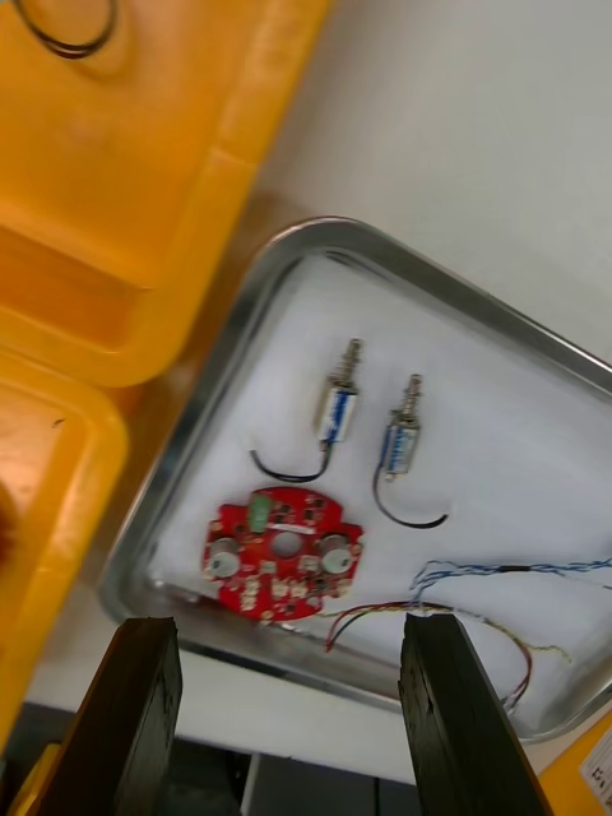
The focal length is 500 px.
Question: Judging by the image, how wide do you think the red circuit board is, in centimetres?
Answer: It's about 9.1 centimeters across.

Question: If I drew a straight line from the red circuit board at pixel column 277, row 553 to the metal tray at pixel column 126, row 584, how long would it be, in centimetres?
Answer: That's roughly 8.7 centimeters.

Question: What depth does the camera see the metal tray at, in centimetres?
Answer: 28.5 centimeters.

